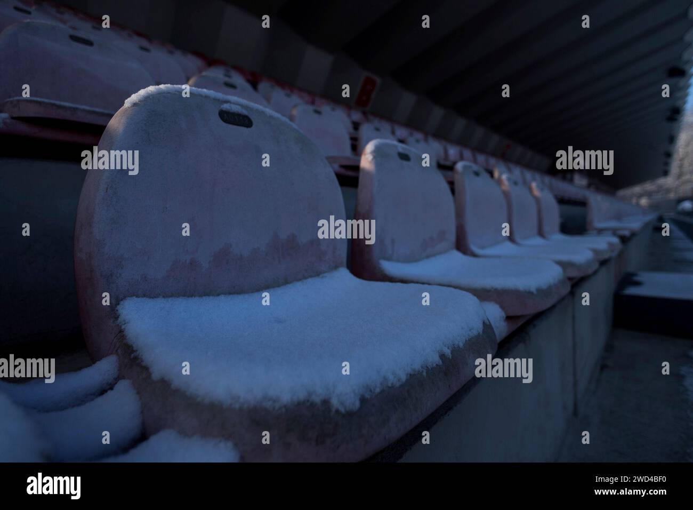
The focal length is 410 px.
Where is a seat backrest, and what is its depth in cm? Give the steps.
Location: (206, 200)
Edge pixels: (75, 249), (326, 162)
Apparent span = √((326 − 75)² + (249 − 162)²) = 266 px
True span ≈ 37.0 cm
Distance = focal length × true span ÷ apparent span = 410 × 37.0 ÷ 266 = 57.0 cm
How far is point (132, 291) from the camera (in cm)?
47.5
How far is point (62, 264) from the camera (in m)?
0.679
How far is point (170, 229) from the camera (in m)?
0.525
